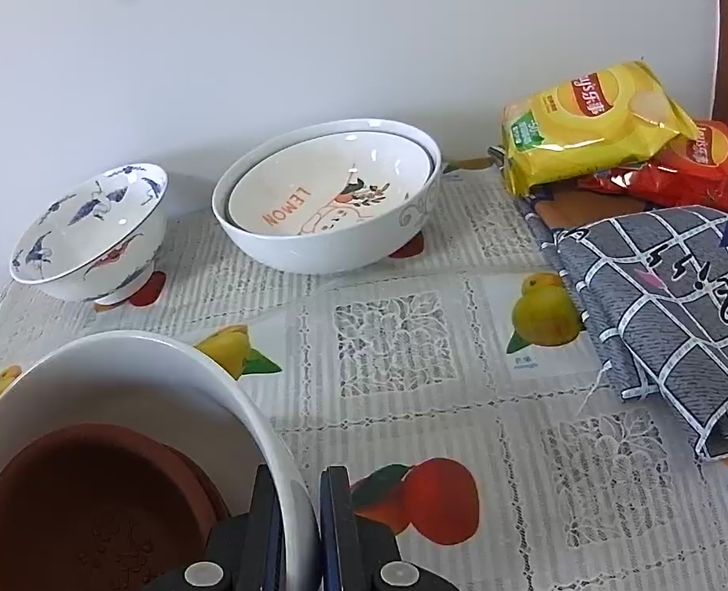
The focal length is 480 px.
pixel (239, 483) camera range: 118mm
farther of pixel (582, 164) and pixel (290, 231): Pixel (290, 231)
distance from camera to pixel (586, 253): 307mm
